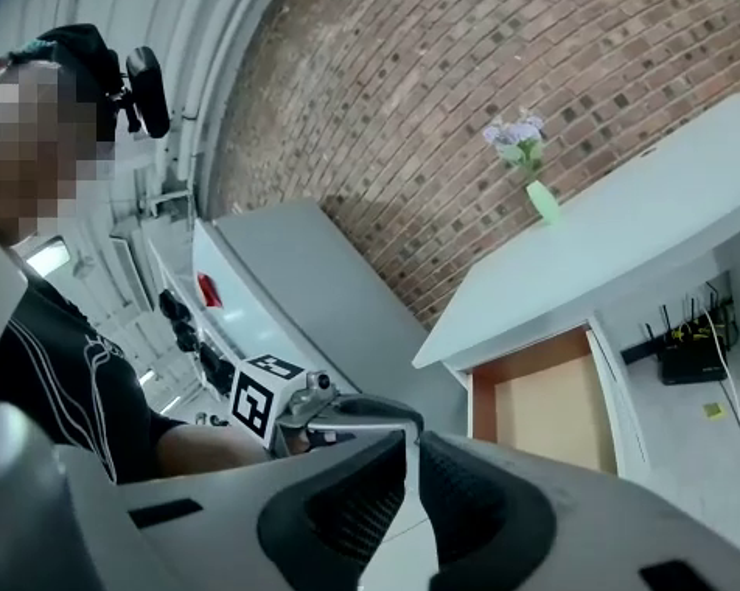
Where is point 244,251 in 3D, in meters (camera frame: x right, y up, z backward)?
(-0.450, 0.159, -0.813)

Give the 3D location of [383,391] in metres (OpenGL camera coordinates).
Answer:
(0.043, -0.359, -0.843)

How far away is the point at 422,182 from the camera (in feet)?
2.936

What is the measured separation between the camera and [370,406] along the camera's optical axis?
251mm

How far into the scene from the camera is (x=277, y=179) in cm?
130.4

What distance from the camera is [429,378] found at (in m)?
1.008

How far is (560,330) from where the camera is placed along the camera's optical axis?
0.336 meters

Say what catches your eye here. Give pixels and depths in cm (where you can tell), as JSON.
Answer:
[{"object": "router", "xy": [686, 358]}, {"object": "drawer", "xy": [554, 414], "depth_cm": 37.0}]

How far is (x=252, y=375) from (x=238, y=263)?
680 millimetres

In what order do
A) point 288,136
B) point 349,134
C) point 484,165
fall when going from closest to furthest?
point 484,165, point 349,134, point 288,136

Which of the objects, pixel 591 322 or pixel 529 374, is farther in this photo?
pixel 529 374

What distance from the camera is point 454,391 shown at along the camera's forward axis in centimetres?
105.6

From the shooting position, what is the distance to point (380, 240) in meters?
1.131

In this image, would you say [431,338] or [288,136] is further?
[288,136]

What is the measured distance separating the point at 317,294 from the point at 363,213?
47.0 cm

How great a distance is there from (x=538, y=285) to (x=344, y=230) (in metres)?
1.020

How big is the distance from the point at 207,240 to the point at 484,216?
1015mm

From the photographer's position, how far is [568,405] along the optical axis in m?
0.353
